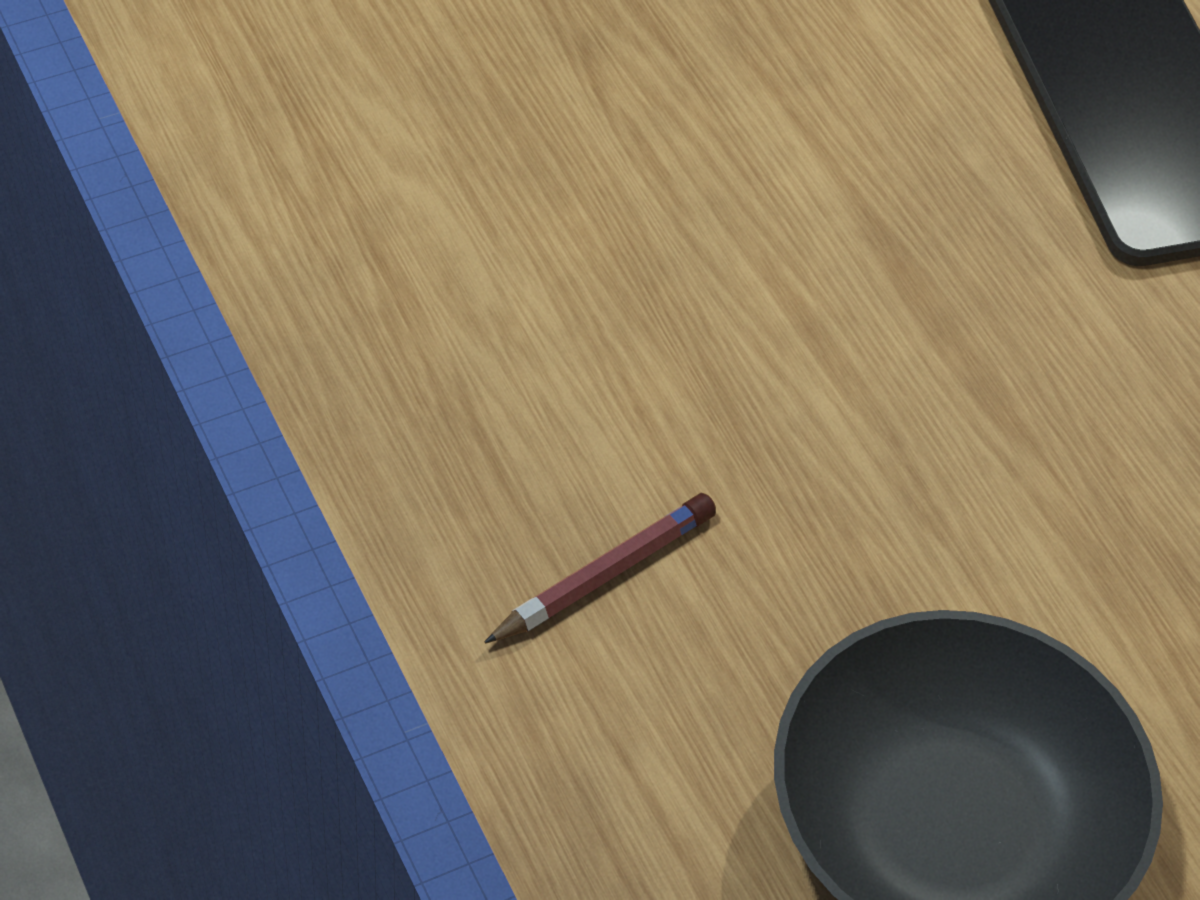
Q: I'm wondering how far point (520, 754) is from the bowl @ (965, 767). A rough figure will do.
A: approx. 13 cm
Q: I'm wondering how far the pencil @ (606, 567) is from point (834, 639). A rough figure will do.
A: approx. 7 cm
Q: Are the camera and the pencil @ (606, 567) separated by more than 200 cm? Write 1 for yes and 0 for no.
A: 0
Q: Guess how far the bowl @ (965, 767) is from the lens. A rough figure will do.
A: approx. 76 cm
